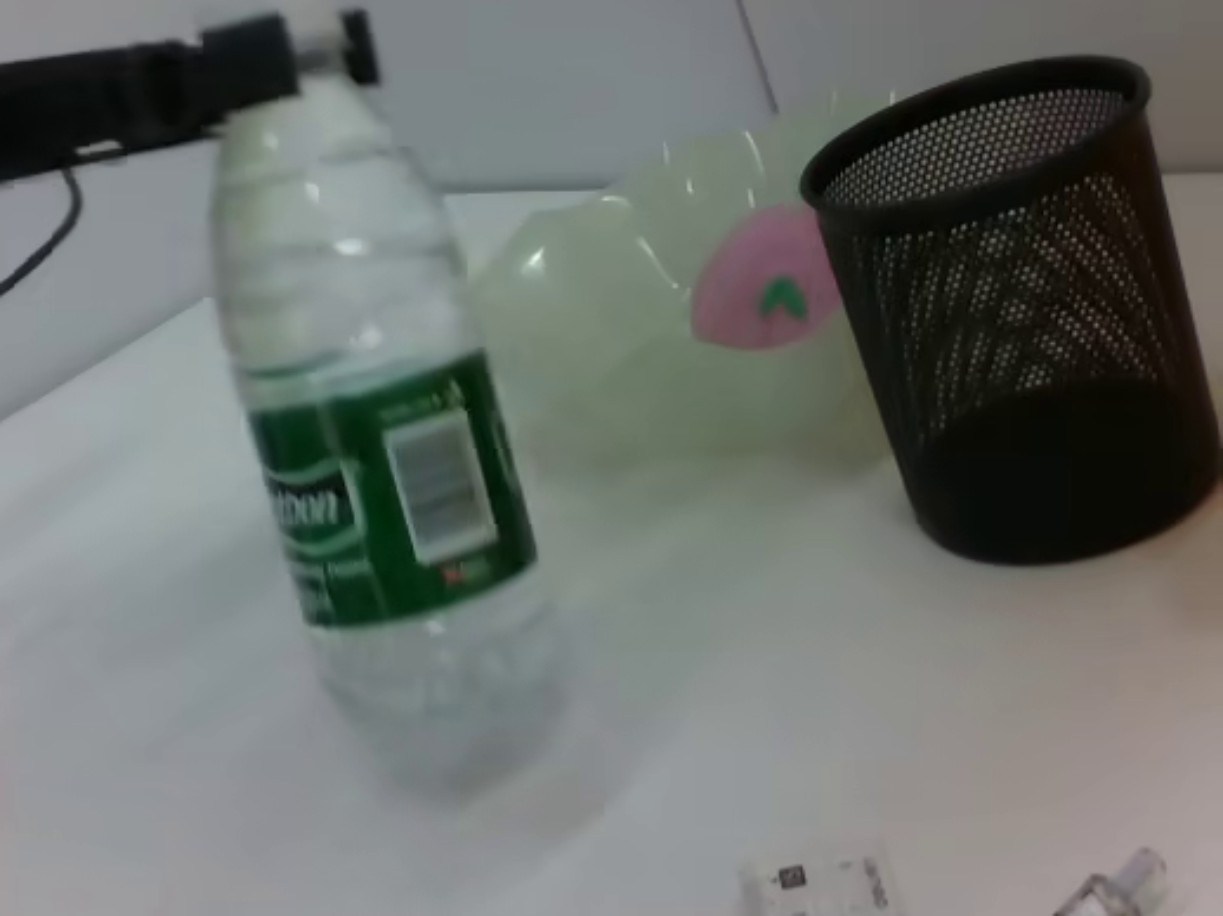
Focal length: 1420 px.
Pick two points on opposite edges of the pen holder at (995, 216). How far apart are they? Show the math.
True size ≈ 12.8 cm
Opposite edges: (965, 80), (1060, 560)
Size in pixels = √((1060 - 965)² + (560 - 80)²) = 489 px
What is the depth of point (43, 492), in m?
0.743
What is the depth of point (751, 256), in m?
0.493
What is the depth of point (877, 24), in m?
0.596
